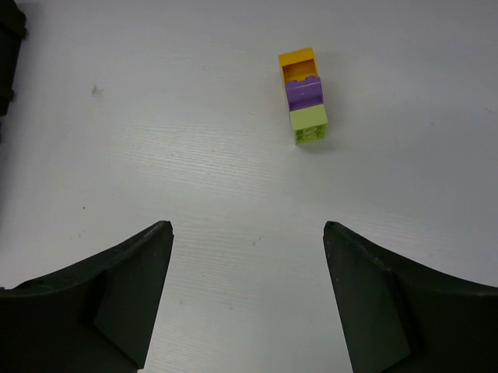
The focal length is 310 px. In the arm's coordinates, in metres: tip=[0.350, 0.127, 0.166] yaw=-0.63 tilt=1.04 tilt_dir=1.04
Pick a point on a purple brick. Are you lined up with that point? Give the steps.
Purple brick: pixel (305, 93)
Where the gripper would land if it went straight down: (276, 233)
Error right in the image ≈ 0.034 m
Error up in the image ≈ 0.121 m
Image right, in the arm's axes = (cos(yaw), sin(yaw)) = (cos(-0.63), sin(-0.63)) = (0.808, -0.589)
Image up, in the arm's axes = (-sin(yaw), cos(yaw)) = (0.589, 0.808)
Move = error right * image right + error up * image up = 0.034 * (0.808, -0.589) + 0.121 * (0.589, 0.808) = (0.099, 0.078) m
Target = tip + move = (0.350, 0.127) + (0.099, 0.078) = (0.449, 0.205) m
Length of the move = sqrt(0.099^2 + 0.078^2) = 0.126 m
Lined up (within 0.02 m)? 0.126 >= 0.02, so no
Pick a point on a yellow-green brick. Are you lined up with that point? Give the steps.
Yellow-green brick: pixel (308, 120)
Where the gripper would land if it went straight down: (276, 233)
Error right in the image ≈ 0.036 m
Error up in the image ≈ 0.100 m
Image right, in the arm's axes = (cos(yaw), sin(yaw)) = (cos(-0.63), sin(-0.63)) = (0.808, -0.589)
Image up, in the arm's axes = (-sin(yaw), cos(yaw)) = (0.589, 0.808)
Move = error right * image right + error up * image up = 0.036 * (0.808, -0.589) + 0.100 * (0.589, 0.808) = (0.088, 0.060) m
Target = tip + move = (0.350, 0.127) + (0.088, 0.060) = (0.438, 0.187) m
Length of the move = sqrt(0.088^2 + 0.060^2) = 0.107 m
Lined up (within 0.02 m)? 0.107 >= 0.02, so no
